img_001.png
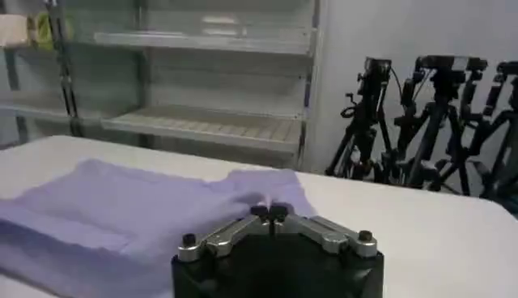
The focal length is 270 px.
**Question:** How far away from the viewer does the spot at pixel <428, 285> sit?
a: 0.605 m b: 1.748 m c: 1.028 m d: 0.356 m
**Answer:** d

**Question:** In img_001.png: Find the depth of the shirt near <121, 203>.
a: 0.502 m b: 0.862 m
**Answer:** a

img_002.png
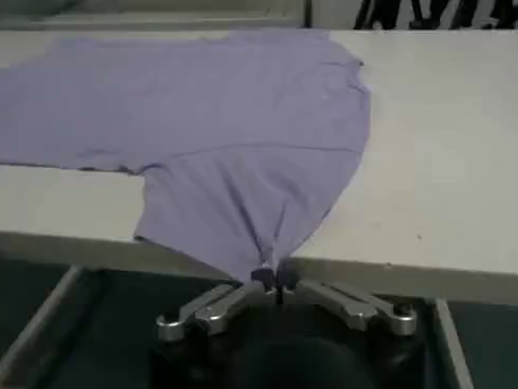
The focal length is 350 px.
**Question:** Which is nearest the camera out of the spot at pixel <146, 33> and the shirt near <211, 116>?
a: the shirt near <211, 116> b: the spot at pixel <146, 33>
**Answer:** a

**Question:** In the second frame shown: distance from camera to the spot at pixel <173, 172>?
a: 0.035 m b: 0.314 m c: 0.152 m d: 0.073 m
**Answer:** b

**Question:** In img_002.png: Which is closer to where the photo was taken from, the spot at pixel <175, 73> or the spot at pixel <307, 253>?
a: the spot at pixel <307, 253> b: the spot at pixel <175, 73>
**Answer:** a

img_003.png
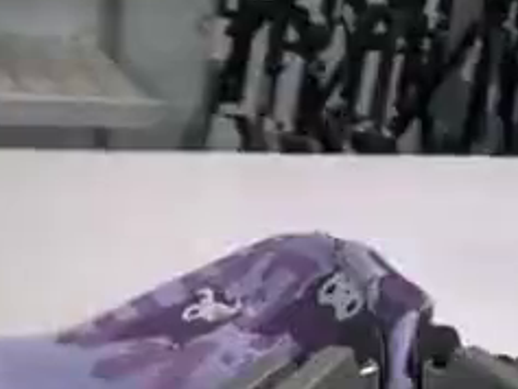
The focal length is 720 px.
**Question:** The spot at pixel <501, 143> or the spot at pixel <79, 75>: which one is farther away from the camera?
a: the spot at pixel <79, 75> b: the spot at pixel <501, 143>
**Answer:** b

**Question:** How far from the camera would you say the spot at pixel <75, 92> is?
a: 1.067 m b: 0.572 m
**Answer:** a

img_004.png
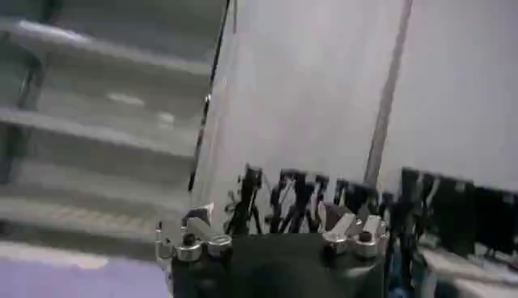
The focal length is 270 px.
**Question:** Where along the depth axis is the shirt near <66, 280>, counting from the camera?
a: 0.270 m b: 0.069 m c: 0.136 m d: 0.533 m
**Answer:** d

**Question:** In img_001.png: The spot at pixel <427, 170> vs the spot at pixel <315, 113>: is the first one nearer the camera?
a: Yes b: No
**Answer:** a

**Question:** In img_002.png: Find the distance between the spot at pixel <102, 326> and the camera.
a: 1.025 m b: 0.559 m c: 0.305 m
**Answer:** a

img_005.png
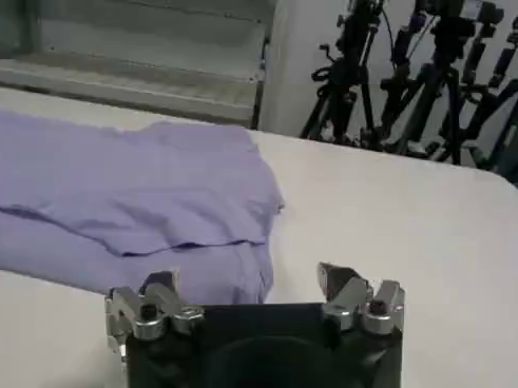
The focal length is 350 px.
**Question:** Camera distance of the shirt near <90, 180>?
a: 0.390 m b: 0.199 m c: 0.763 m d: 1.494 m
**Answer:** a

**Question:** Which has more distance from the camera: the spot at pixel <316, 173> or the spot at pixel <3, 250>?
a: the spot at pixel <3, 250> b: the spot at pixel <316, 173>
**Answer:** b

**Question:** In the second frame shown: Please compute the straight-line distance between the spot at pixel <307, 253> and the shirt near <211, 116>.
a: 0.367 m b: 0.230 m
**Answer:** b

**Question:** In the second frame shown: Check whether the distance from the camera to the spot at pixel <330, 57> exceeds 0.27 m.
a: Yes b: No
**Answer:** a

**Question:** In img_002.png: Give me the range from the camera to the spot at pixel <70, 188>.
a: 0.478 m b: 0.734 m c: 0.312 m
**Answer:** c

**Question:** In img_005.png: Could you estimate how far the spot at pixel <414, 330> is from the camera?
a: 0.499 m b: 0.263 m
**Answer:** b

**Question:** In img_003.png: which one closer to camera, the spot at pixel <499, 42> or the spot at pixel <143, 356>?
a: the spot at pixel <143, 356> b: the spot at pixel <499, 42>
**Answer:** a

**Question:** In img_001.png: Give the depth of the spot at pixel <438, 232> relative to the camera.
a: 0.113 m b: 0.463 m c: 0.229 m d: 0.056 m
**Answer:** b

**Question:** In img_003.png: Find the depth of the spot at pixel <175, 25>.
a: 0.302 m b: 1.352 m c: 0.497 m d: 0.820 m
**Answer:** b

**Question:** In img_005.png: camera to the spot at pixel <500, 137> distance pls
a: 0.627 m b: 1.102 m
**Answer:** b

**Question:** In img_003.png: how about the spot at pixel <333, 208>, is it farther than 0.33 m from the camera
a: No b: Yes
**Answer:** b

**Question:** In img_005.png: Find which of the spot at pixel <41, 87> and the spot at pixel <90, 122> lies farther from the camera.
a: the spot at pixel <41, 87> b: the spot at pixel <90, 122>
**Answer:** a

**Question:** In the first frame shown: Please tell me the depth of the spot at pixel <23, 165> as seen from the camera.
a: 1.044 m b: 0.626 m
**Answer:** b

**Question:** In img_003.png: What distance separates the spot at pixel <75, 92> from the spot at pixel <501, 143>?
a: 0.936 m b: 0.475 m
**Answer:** a

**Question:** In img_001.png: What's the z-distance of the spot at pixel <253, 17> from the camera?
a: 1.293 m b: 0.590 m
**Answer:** a

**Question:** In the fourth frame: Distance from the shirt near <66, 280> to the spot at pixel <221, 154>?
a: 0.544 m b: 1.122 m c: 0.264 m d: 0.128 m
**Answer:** b

